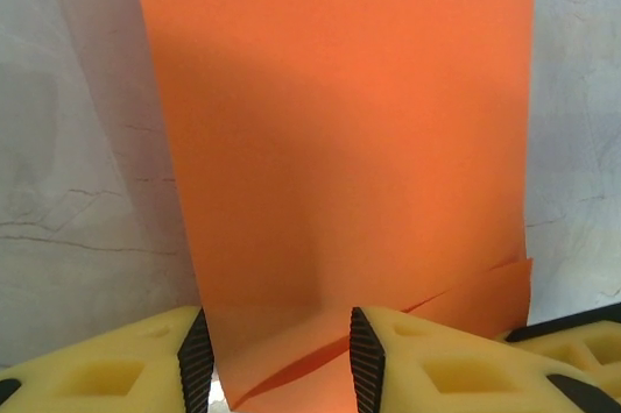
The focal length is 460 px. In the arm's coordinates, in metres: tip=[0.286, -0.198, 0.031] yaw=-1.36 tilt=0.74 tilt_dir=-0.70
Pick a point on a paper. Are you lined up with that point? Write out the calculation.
Paper: pixel (343, 86)
Going straight down, the gripper lands at: (252, 314)
Gap right in the image ≈ 0.023 m
Gap up in the image ≈ 0.051 m
Image right, in the arm's axes = (cos(yaw), sin(yaw)) = (cos(-1.36), sin(-1.36)) = (0.209, -0.978)
Image up, in the arm's axes = (-sin(yaw), cos(yaw)) = (0.978, 0.209)
Move = gap right * image right + gap up * image up = 0.023 * (0.209, -0.978) + 0.051 * (0.978, 0.209) = (0.055, -0.012) m
Target = tip + move = (0.286, -0.198) + (0.055, -0.012) = (0.341, -0.210) m
Distance to move = sqrt(0.055^2 + (-0.012)^2) = 0.056 m
Lined up (within 0.02 m)? 0.056 >= 0.02, so no
